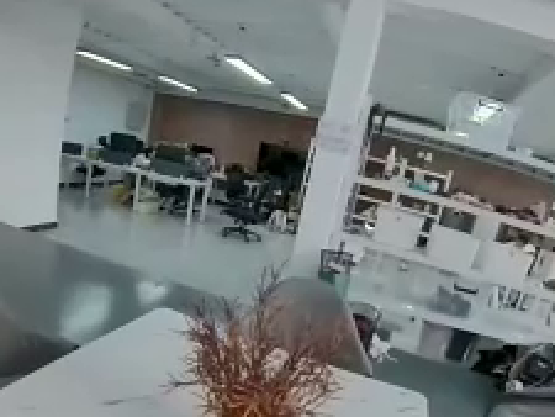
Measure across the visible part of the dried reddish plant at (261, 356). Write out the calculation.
Physical size: about 16.3 cm
Endpoints: (209, 416), (296, 318)
Size in the image = sqrt((296 - 209)^2 + (416 - 318)^2) = 131 px
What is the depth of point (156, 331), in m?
0.799
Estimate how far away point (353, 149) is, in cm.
236.2
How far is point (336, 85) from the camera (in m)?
2.246
